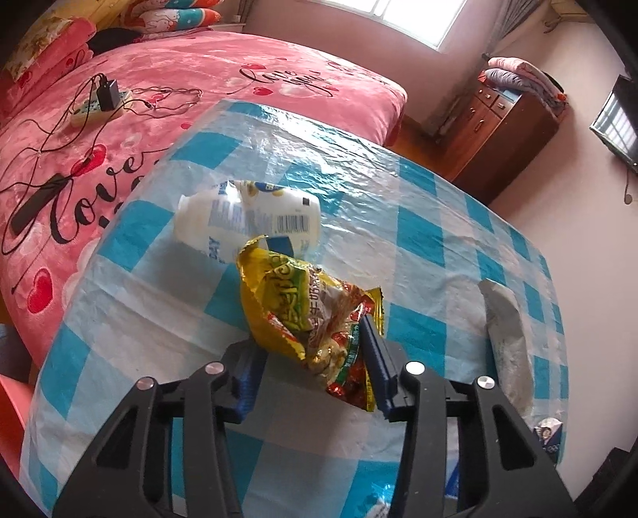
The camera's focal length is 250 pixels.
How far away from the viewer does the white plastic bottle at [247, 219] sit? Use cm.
It's 14.1 cm away.
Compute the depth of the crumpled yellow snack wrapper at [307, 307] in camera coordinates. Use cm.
Close to 9.8 cm.
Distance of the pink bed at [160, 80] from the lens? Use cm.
Estimated at 44.5 cm.
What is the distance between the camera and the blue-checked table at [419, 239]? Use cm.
21.4 cm.
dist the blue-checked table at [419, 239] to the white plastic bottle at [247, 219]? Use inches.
Somewhere around 6.1 in.
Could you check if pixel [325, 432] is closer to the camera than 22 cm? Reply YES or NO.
YES
